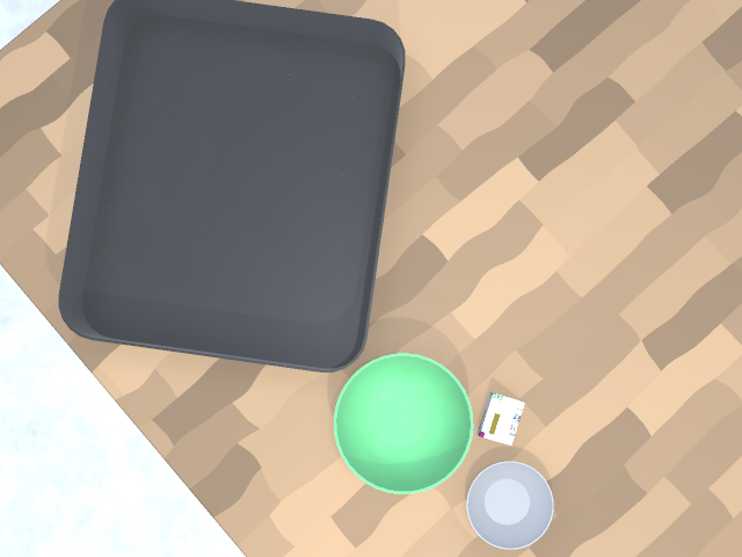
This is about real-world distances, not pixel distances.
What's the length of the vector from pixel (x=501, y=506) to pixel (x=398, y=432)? 0.145 m
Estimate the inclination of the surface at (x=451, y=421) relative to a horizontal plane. 50°
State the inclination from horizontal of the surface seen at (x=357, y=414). 45°
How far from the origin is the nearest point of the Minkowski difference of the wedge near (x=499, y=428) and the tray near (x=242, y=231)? 0.154 m
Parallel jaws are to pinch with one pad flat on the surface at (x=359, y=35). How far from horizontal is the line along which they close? 0°
